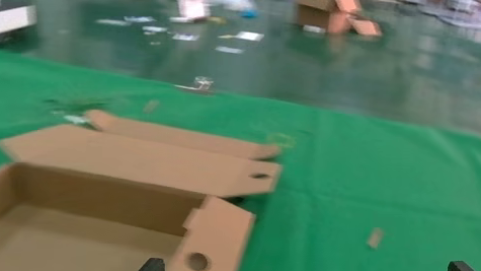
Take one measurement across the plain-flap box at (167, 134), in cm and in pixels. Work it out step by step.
Actual span ≈ 29.8 cm
Opposite edges: (87, 118), (277, 156)
Span in pixels = √((277 − 87)² + (156 − 118)²) = 194 px
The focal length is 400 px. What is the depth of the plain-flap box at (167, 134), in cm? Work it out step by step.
Distance from the camera = focal length × actual span ÷ span in pixels = 400 × 29.8 ÷ 194 = 61.4 cm
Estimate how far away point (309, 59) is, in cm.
331.9
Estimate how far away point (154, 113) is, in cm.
67.4
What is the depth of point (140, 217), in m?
0.427
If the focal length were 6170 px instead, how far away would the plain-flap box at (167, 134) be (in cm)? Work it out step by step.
Distance from the camera = focal length × actual span ÷ span in pixels = 6170 × 29.8 ÷ 194 = 947.8 cm
